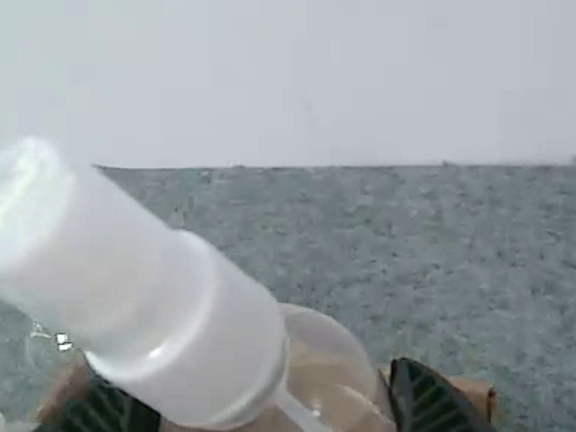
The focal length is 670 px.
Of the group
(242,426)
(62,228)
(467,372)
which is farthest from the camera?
(467,372)

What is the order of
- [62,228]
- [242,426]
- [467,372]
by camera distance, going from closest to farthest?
[62,228], [242,426], [467,372]

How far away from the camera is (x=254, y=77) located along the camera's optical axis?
0.381 m

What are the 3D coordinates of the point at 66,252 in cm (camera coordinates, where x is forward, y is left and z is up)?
(8.0, 2.6, -0.4)

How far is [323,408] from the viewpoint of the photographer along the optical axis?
116 millimetres

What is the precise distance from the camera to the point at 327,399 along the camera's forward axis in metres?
0.116

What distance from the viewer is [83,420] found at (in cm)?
10.2

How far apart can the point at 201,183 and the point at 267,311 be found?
32.0cm

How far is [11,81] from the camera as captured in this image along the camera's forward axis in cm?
42.8

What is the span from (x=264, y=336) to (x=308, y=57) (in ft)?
0.910

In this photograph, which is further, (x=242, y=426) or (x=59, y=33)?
(x=59, y=33)

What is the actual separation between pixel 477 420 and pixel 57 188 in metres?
0.071

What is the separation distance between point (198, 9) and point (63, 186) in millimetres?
301

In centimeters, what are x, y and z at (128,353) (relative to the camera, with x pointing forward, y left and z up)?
(9.2, 2.2, -1.9)

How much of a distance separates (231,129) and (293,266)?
10.5cm

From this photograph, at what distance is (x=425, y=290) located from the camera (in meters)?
0.319

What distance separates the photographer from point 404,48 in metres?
0.347

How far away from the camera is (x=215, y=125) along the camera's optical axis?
0.410 m

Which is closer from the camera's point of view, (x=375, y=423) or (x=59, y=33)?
(x=375, y=423)

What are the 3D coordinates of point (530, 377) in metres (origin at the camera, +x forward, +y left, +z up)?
(0.273, -0.097, -0.065)

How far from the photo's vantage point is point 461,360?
28.5 cm

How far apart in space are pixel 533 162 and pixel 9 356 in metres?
0.295

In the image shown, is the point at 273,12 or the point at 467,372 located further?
the point at 273,12
